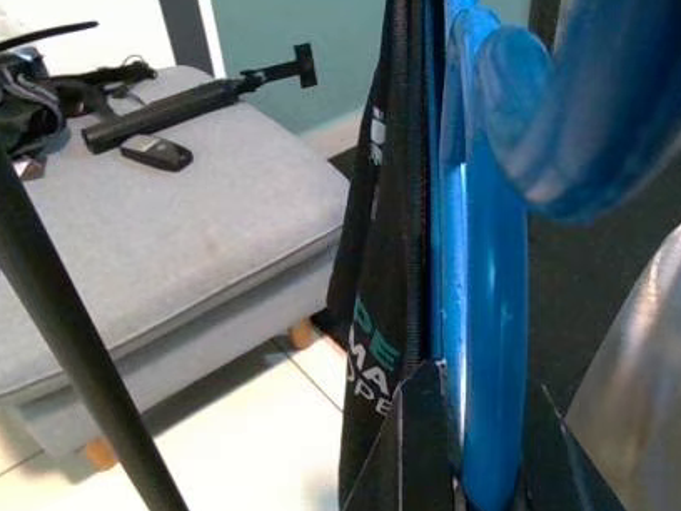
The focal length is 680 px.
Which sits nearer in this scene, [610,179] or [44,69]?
[610,179]

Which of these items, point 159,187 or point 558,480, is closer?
point 558,480

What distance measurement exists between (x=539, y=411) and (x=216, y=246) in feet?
2.611

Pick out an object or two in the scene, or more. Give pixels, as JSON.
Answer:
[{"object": "blue hanger", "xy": [471, 316]}]

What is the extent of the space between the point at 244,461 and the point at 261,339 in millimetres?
188

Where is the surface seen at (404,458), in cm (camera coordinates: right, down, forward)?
(0.7, 2.2, 7.3)

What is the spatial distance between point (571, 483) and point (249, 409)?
1.061 meters

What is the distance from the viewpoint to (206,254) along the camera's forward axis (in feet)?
2.777

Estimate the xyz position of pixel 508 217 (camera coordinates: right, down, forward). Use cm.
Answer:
(1.8, -0.4, 6.9)

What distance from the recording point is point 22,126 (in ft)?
3.190

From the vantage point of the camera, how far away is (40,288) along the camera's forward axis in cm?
24.7

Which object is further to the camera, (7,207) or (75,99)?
(75,99)

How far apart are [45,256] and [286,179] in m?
0.713

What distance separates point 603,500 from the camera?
0.226ft

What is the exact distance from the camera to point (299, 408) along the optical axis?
3.572 ft

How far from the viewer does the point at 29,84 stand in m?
0.984

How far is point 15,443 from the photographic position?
106.7cm

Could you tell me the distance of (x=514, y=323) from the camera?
0.065 m
